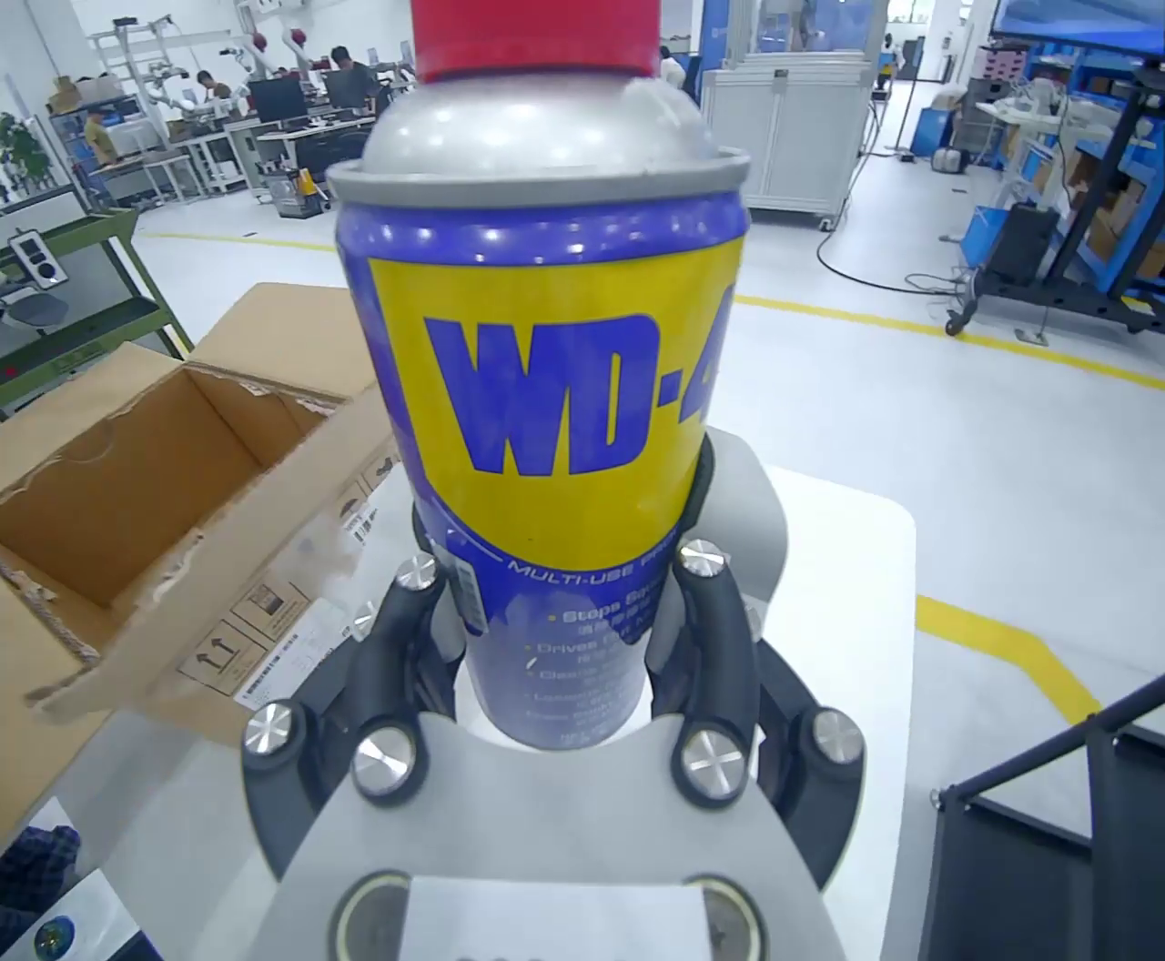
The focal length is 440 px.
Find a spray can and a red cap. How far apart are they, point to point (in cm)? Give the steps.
Spray can: at (540, 231), depth ~ 5.1 cm
Red cap: at (459, 35), depth ~ 5.3 cm
Difference across the image ~ 3.0 cm
Depth difference = 5.3 - 5.1 = 0.2 cm
Total distance = sqrt(difference across the image**2 + depth difference**2) = sqrt(3.0**2 + 0.2**2) = 3.0 cm
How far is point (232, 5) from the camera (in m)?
4.363
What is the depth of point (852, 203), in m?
2.968
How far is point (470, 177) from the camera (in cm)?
4.9
